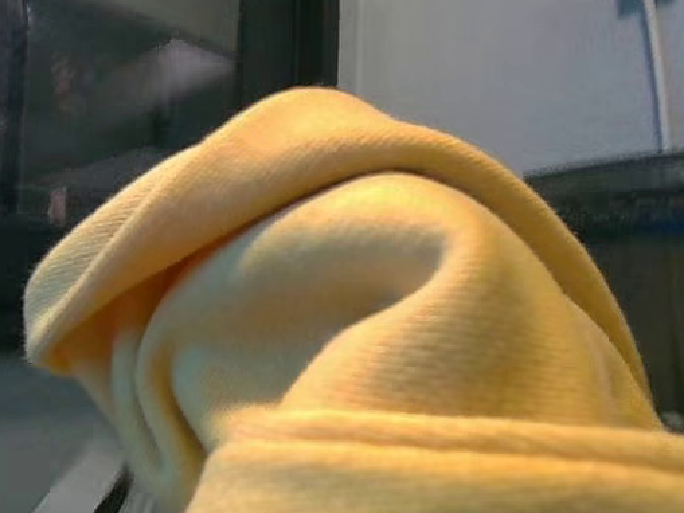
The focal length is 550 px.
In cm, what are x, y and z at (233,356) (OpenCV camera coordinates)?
(-1.4, 1.3, 7.1)

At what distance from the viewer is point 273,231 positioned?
64 millimetres

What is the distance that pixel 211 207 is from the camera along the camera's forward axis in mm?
65

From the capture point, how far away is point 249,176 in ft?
0.210

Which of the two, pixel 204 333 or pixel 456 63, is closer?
pixel 204 333

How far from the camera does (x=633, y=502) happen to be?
46 mm

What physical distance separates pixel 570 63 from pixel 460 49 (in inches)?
6.06

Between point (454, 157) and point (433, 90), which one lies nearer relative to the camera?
point (454, 157)

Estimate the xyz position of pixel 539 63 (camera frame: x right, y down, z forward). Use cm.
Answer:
(22.3, -21.9, 63.0)

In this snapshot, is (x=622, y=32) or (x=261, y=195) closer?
(x=261, y=195)

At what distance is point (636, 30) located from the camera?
55.8 cm

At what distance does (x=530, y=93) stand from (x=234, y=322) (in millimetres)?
639

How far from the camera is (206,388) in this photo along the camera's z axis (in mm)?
73

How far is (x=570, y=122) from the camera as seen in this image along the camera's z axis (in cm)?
59.7

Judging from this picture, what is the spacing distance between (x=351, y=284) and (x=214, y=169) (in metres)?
0.021

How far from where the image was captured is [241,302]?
0.068 metres

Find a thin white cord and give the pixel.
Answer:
[653,43]
